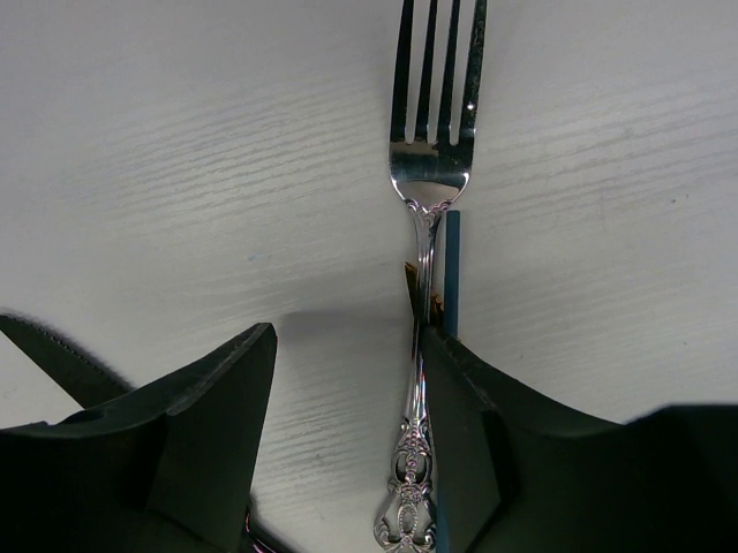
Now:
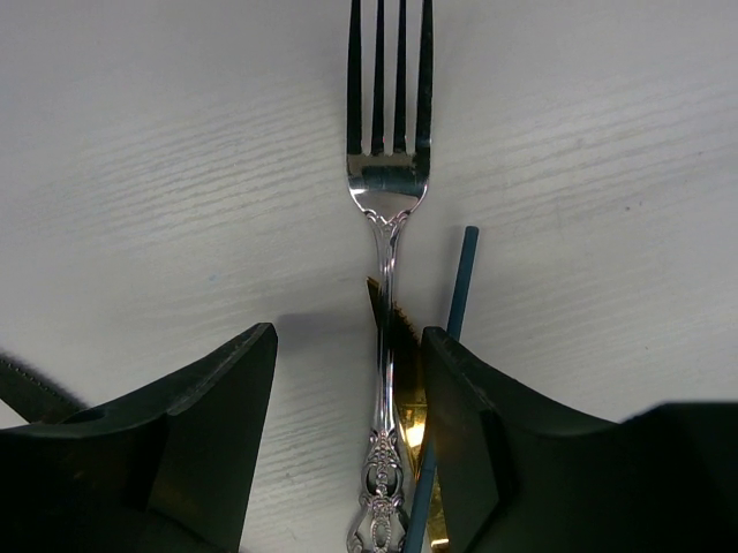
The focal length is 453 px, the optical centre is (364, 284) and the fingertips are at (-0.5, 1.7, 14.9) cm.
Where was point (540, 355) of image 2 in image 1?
[576, 346]
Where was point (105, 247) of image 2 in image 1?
[147, 224]
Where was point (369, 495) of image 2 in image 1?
[398, 482]
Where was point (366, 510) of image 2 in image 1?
[394, 497]
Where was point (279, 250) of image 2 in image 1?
[319, 233]
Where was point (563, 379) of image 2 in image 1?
[599, 371]
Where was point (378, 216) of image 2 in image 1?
[418, 205]
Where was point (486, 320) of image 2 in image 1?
[522, 310]
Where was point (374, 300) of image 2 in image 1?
[411, 285]
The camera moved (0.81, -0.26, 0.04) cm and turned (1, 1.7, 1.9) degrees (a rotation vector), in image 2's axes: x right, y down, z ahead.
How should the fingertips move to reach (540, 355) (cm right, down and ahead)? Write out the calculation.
Same point in image 1: (576, 346)
Lens distortion: small
Corrected for the turn = (576, 346) rotated by (-1, -1.7, -1.9) degrees = (562, 346)
Shift in x = 562 - 540 = 22 px
Pixels from centre = 562 - 364 = 198 px
Depth = (focal length × move right - pixels from centre × move ahead) / shift = (453 × 0.81 - 198 × 0.04) / 22 = (366.93 - 7.92) / 22 = 359.01 / 22 = 16.3 cm
Right of the camera = (x - centre x) × depth / focal length = (540 - 364) × 16.3 / 453 = 6.3 cm
Down from the camera = (y - centre y) × depth / focal length = (355 - 284) × 16.3 / 453 = 2.6 cm
From the fingertips = (right, down, depth) - fingertips = (6.3, 2.6, 16.3) - (-0.5, 1.7, 14.9) = (6.8, 0.9, 1.4) cm
Between the fingers? no
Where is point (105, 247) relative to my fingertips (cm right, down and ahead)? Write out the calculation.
Same point in image 1: (147, 224)
Lens distortion: small
Corrected for the turn = (147, 224) rotated by (-1, -1.7, -1.9) degrees = (129, 239)
Shift in x = 129 - 105 = 24 px
Pixels from centre = 129 - 364 = -235 px
Depth = (focal length × move right - pixels from centre × move ahead) / shift = (453 × 0.81 - (-235) × 0.04) / 24 = (366.93 - (-9.4)) / 24 = 376.33 / 24 = 15.7 cm
Right of the camera = (x - centre x) × depth / focal length = (105 - 364) × 15.7 / 453 = -9.0 cm
Down from the camera = (y - centre y) × depth / focal length = (247 - 284) × 15.7 / 453 = -1.3 cm
From the fingertips = (right, down, depth) - fingertips = (-9.0, -1.3, 15.7) - (-0.5, 1.7, 14.9) = (-8.5, -3.0, 0.8) cm
Between the fingers? no
